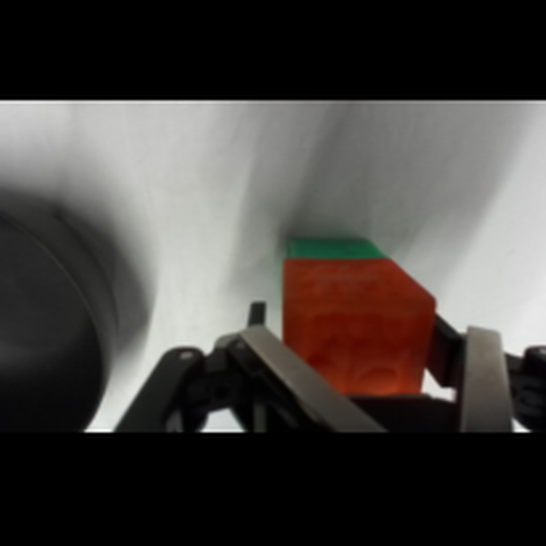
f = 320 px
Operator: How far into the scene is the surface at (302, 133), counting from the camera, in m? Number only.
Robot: 0.190
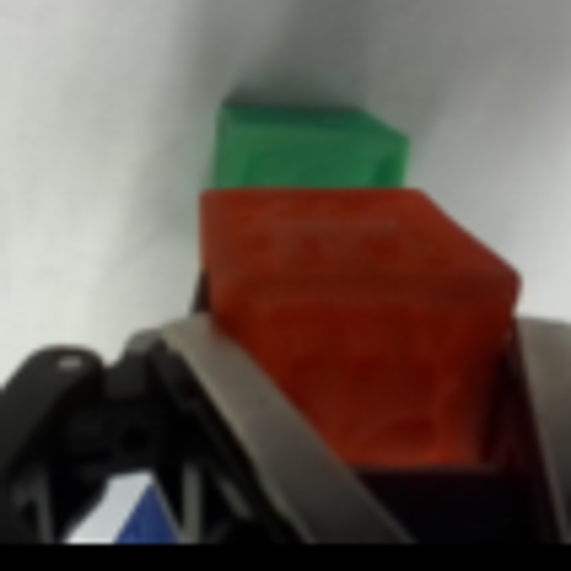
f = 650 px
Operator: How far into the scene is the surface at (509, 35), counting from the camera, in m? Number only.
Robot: 0.241
